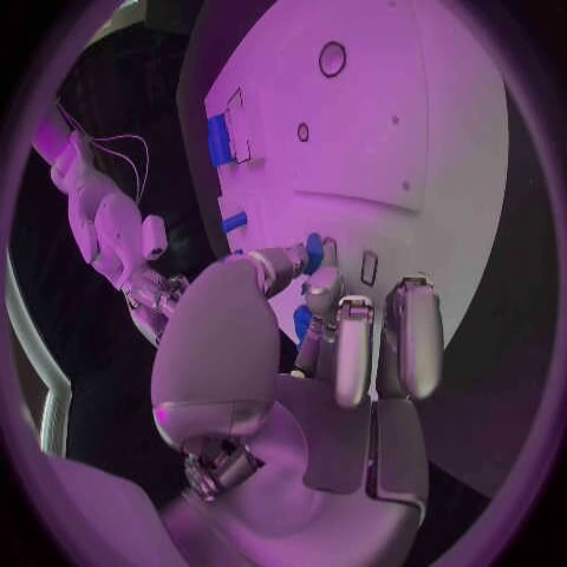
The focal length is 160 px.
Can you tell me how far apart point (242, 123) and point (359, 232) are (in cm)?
16.5

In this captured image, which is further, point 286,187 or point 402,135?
point 286,187

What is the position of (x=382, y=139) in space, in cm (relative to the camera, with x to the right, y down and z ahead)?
(5.5, -6.7, 7.0)

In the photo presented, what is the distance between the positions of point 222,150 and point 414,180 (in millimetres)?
231

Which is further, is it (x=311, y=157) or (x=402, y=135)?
(x=311, y=157)

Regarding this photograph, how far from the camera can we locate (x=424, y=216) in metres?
0.070

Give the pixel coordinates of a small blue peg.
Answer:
[312,252]

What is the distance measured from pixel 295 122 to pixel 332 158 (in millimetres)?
44

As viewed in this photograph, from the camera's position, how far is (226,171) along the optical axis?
25.0cm

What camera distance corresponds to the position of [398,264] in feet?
0.309

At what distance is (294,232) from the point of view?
16.9 centimetres

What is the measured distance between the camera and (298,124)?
0.354ft

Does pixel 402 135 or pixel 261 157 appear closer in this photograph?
pixel 402 135

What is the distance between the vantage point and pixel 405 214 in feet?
0.257

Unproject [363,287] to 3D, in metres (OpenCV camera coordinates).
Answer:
(0.062, 0.002, 0.124)

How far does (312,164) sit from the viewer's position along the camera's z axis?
0.379 ft

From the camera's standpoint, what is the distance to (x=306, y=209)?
142 mm
